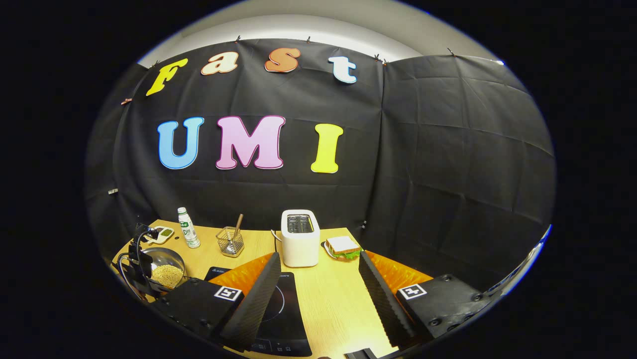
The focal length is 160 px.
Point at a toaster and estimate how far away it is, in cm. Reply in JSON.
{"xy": [299, 244], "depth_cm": 45.5}
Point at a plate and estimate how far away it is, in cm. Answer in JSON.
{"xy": [327, 250], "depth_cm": 58.6}
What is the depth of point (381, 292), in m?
0.073
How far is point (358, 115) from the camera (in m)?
1.016
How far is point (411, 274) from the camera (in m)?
0.082
